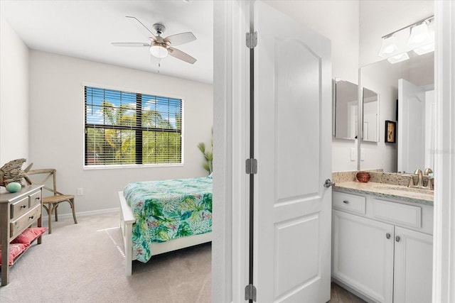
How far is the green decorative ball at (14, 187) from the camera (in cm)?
221.3
